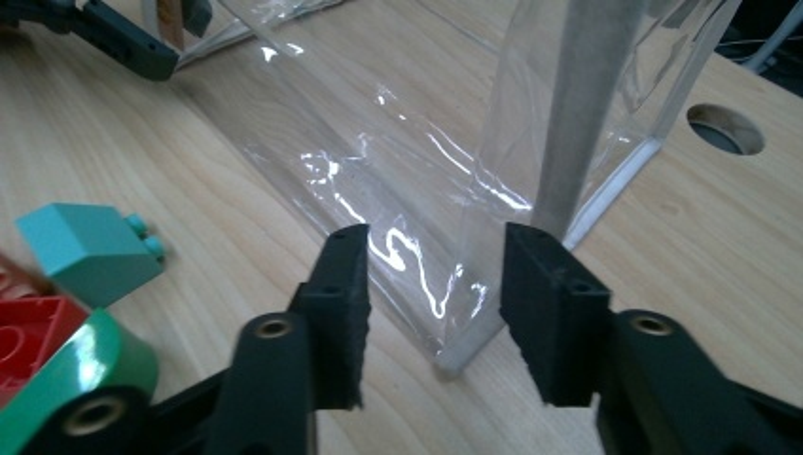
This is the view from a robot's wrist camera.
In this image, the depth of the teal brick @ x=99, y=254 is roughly 6 inches.
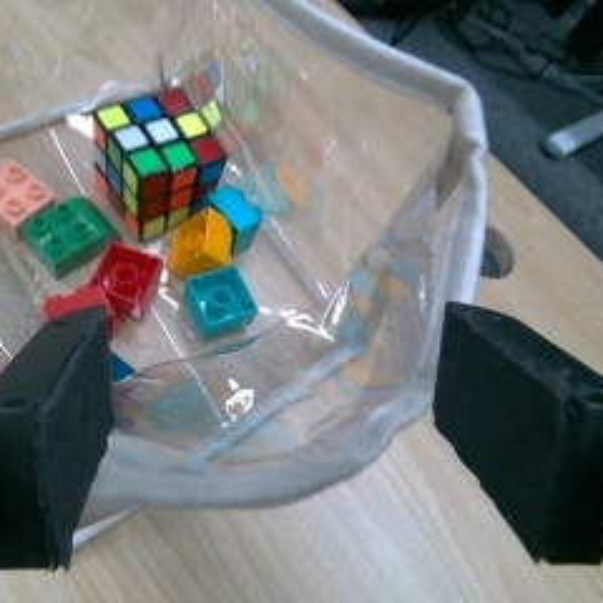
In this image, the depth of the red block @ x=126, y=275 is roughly 12 inches.
